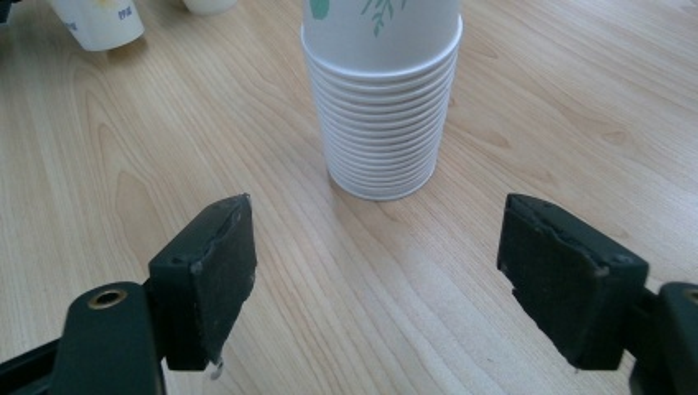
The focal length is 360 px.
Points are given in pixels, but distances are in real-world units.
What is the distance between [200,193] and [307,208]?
0.074m

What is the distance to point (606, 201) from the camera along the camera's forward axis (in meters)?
0.209

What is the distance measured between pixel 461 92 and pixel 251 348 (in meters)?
0.221

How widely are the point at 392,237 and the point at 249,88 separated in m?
0.174

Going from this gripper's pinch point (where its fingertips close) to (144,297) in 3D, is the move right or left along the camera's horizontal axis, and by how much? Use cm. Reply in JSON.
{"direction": "left", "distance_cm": 4.5}

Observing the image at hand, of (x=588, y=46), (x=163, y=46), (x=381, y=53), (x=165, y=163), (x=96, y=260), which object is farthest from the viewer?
(x=163, y=46)

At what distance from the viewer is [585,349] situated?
0.227ft

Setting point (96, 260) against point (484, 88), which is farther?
point (484, 88)

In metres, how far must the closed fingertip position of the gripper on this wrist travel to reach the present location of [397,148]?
0.078

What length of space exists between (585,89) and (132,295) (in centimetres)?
30.2

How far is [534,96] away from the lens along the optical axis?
10.19 inches

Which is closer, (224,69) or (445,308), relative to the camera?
(445,308)

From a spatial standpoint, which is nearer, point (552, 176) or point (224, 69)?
point (552, 176)

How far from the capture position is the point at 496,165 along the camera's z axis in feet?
0.752

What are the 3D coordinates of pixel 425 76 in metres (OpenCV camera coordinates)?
(0.032, -0.050, 0.148)

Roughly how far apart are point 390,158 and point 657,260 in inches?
5.97

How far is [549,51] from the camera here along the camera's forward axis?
0.283 meters

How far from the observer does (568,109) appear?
249 mm

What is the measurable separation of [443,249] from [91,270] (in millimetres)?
208

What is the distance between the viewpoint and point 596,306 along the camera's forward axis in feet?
0.216

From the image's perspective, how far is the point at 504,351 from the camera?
17.1cm

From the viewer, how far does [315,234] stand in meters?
0.213

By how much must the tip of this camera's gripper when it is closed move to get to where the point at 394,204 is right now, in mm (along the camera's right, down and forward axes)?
(19, -2, 107)

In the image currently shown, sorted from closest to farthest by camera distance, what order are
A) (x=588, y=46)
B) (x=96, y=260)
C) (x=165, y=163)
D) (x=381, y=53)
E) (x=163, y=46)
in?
(x=381, y=53) < (x=96, y=260) < (x=165, y=163) < (x=588, y=46) < (x=163, y=46)

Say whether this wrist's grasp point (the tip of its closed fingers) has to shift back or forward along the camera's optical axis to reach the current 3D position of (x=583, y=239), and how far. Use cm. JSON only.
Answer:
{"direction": "back", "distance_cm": 4.1}

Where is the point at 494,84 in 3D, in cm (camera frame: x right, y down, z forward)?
(11.0, -8.5, 26.8)

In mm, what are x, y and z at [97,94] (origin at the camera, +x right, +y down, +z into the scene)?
(-211, -87, 299)
